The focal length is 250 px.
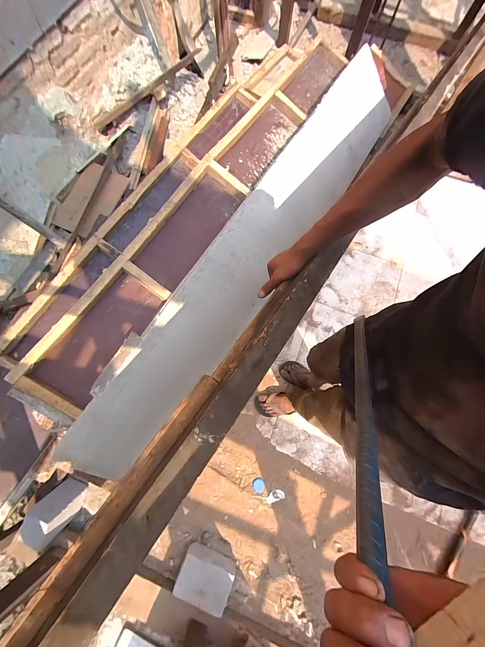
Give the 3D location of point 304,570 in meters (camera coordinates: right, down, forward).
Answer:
(0.255, 1.011, 1.031)

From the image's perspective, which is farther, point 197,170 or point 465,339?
point 197,170

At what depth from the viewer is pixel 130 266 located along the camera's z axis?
996 mm

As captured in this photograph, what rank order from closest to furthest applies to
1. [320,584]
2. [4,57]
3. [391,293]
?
[4,57] < [320,584] < [391,293]

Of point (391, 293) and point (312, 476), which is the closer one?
point (312, 476)

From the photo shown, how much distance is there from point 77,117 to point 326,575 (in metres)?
2.224

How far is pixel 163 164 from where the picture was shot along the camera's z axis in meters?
1.173

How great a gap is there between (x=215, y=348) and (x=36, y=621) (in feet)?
2.606

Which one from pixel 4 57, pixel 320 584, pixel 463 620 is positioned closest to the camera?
pixel 463 620

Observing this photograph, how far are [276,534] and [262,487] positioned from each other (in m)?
0.179

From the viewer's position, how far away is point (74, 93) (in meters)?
1.063

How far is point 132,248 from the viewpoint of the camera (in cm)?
100.7

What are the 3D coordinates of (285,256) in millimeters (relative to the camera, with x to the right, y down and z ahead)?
(91, -144, 537)

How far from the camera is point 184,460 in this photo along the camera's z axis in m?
0.348

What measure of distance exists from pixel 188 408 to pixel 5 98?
127.5cm

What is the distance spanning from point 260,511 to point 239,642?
1.294 feet

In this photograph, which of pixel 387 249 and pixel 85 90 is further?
pixel 387 249

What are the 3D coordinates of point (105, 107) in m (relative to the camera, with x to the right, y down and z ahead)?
(-0.657, -1.037, 1.204)

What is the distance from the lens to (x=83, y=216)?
3.901 ft

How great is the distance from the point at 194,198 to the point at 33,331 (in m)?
0.875

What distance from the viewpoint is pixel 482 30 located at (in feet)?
3.682

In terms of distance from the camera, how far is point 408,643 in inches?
5.48

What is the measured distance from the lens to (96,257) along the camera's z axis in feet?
3.569
